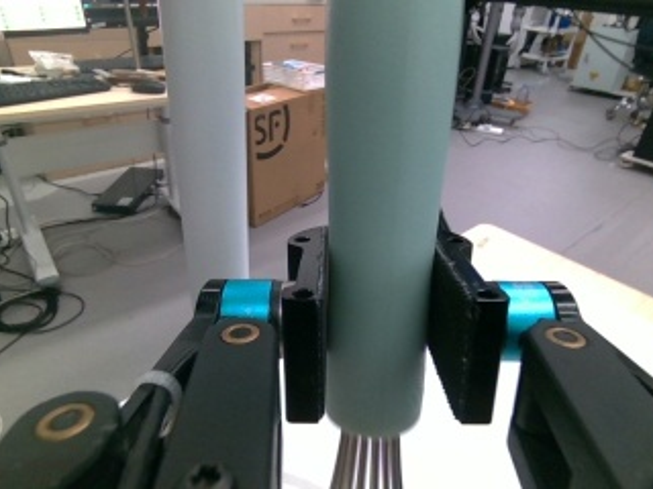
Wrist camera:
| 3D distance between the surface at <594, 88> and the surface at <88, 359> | 5.6 metres. |
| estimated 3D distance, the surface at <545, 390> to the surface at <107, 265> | 1.8 metres. |
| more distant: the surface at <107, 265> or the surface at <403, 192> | The surface at <107, 265>. |
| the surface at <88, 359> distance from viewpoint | 1.3 metres. |
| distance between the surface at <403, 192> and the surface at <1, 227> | 2.2 metres. |
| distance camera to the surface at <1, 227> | 1.8 metres. |
